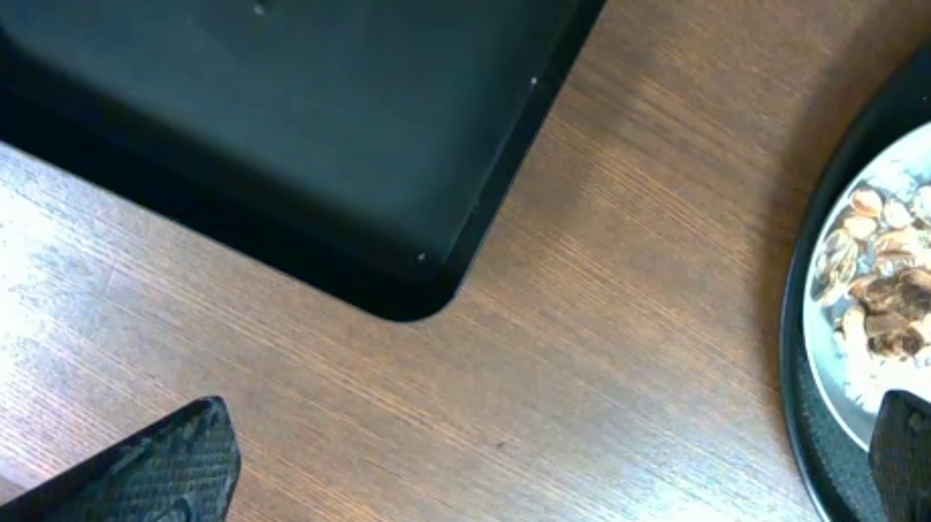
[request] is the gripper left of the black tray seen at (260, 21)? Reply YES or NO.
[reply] NO
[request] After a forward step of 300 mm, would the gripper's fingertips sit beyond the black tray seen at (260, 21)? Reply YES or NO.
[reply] YES
